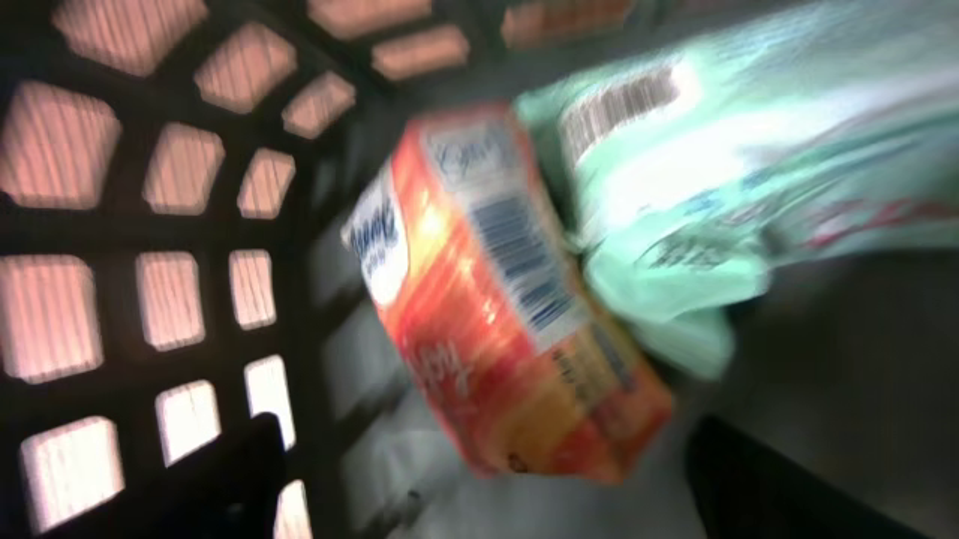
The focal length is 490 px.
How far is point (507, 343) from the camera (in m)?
0.085
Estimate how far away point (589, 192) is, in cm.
9.6
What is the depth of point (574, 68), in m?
0.114
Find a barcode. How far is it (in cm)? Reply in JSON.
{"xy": [634, 98], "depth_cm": 9.6}
